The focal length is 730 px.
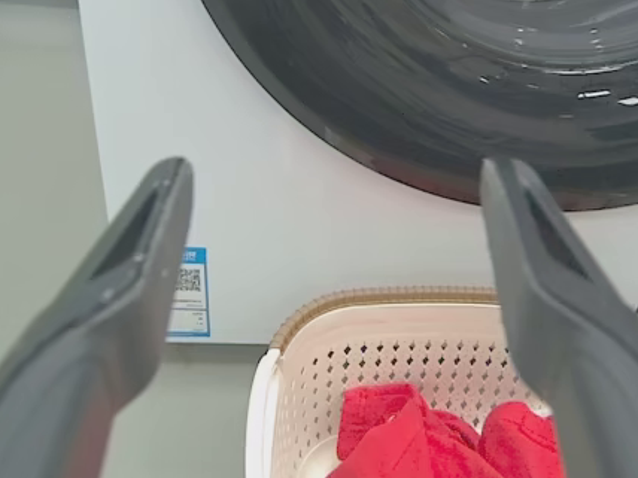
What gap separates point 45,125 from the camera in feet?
3.073

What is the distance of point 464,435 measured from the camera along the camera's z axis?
0.564 meters

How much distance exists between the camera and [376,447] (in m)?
0.523

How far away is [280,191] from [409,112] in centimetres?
12.6

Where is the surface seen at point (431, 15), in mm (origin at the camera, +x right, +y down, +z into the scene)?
(71, -139, 440)

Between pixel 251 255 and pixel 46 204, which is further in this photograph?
pixel 46 204

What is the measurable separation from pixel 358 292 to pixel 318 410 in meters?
0.100

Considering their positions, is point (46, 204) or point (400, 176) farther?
point (46, 204)

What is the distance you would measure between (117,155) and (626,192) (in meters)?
0.361

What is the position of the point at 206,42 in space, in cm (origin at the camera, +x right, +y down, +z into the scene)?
(-7.3, -12.7, 46.2)

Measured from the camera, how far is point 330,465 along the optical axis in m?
0.568

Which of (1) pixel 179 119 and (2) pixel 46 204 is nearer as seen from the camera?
(1) pixel 179 119

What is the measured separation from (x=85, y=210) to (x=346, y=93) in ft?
1.553

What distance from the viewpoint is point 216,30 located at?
0.455 metres

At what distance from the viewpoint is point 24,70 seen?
1051 mm

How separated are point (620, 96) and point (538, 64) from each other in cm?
5.9

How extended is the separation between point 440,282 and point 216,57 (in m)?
0.260

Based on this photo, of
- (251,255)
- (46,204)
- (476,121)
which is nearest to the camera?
(476,121)

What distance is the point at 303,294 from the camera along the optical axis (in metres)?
0.608

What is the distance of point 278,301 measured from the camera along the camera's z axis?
24.34 inches

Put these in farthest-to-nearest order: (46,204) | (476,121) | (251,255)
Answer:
(46,204), (251,255), (476,121)

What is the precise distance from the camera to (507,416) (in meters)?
0.521

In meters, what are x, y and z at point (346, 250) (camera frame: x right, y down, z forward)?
(0.022, 0.009, 0.577)
